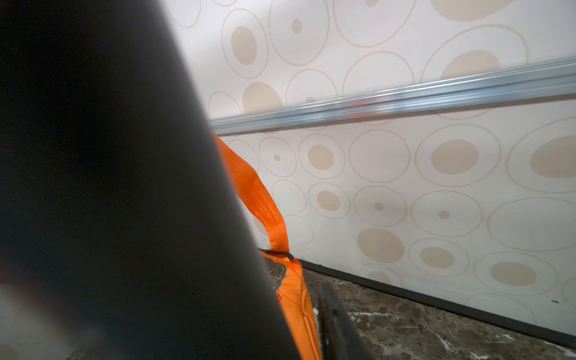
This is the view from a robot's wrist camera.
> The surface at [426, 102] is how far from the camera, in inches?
I'd estimate 10.9 in.
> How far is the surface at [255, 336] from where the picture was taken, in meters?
Roughly 0.064 m from the viewpoint.
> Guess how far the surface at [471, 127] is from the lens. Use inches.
It's 11.3 in away.
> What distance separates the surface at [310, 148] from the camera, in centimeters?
Maybe 42.9 cm.
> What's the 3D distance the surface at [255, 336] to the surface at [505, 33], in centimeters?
Somewhere around 36.7 cm.
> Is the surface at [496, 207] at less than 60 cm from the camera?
yes
